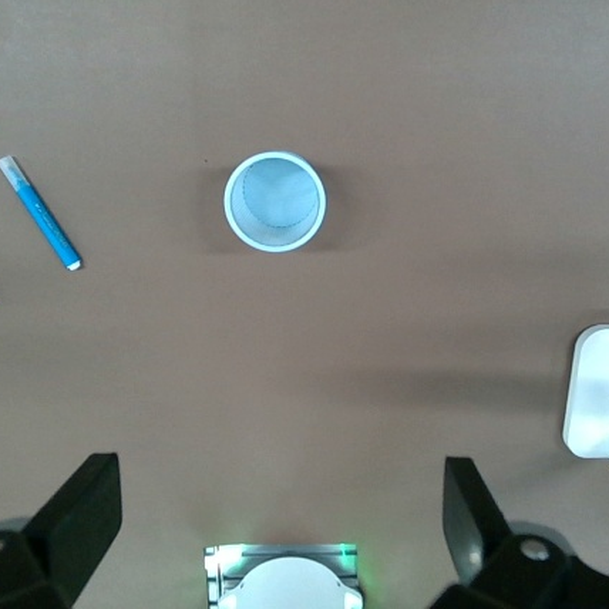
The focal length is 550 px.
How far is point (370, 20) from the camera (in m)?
0.540
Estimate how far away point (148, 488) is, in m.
0.677
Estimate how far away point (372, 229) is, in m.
0.596
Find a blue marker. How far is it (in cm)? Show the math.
Location: (26, 189)
Opposite edges: (4, 158), (77, 268)
Span in the image = √((77 - 4)² + (268 - 158)²) = 132 px
Real span ≈ 13.4 cm
Distance = focal length · real span / span in the image = 550 · 13.4 / 132 = 55.8 cm
